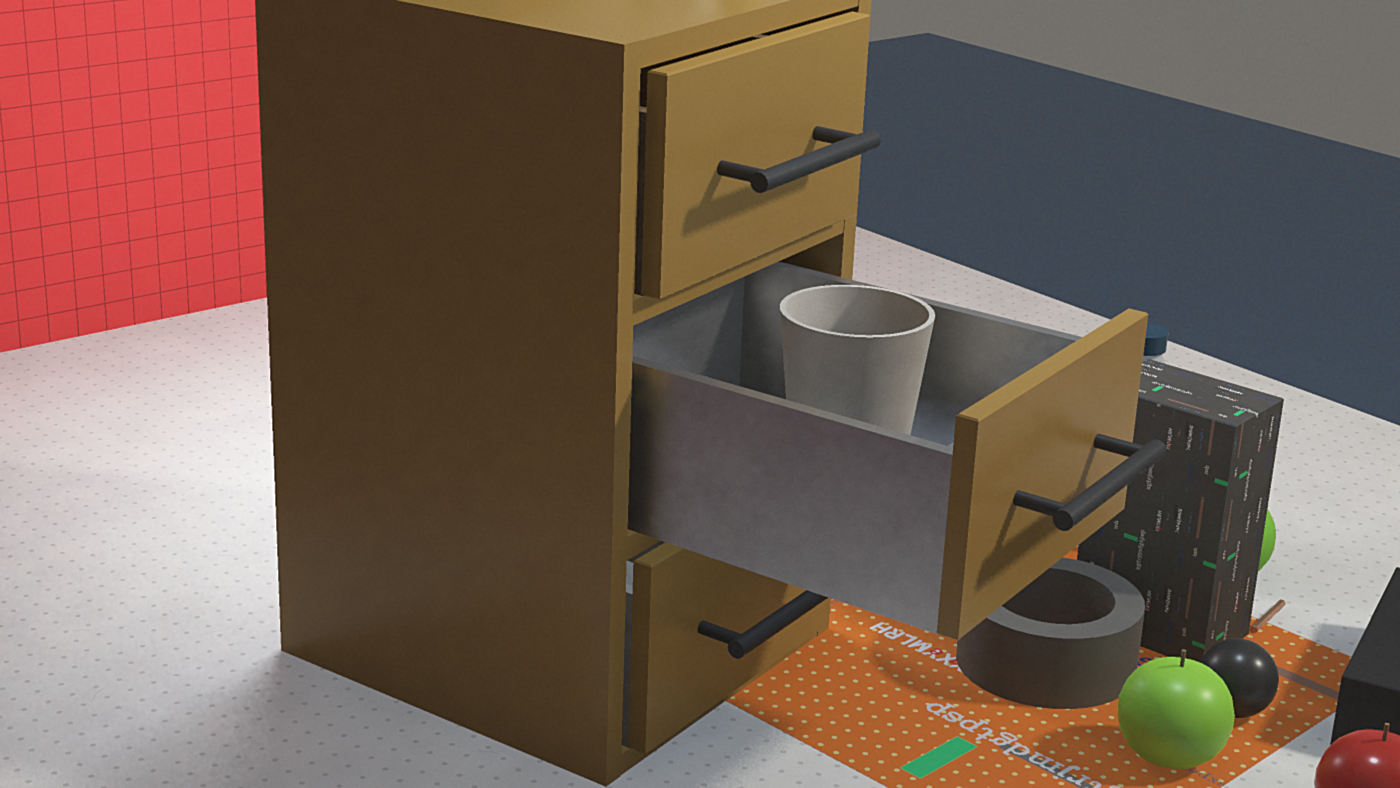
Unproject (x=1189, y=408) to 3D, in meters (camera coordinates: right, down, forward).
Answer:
(0.297, 0.009, 1.298)

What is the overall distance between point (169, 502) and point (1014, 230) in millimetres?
4065

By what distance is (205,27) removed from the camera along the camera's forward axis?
178.9cm

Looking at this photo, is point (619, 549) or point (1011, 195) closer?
point (619, 549)

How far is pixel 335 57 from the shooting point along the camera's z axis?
3.751 ft

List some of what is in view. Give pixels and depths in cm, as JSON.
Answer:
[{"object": "ball", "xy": [1244, 674], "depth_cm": 125.6}, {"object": "box", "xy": [1194, 509], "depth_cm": 130.8}]

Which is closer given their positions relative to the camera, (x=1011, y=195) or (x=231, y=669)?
(x=231, y=669)

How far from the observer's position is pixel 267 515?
1.493 metres

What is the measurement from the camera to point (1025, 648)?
127.5 cm

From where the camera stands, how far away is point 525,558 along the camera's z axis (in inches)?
46.08

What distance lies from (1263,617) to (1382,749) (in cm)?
25.7

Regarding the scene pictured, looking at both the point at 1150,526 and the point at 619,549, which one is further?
the point at 1150,526

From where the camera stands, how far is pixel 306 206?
1.189 m

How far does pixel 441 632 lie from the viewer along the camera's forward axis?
122.7 cm

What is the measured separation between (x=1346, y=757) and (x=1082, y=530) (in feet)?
0.610

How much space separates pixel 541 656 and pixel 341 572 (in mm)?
151

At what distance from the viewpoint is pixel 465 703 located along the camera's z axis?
4.043 feet

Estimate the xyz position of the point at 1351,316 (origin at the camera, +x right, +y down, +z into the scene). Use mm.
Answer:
(1480, -176, 4856)
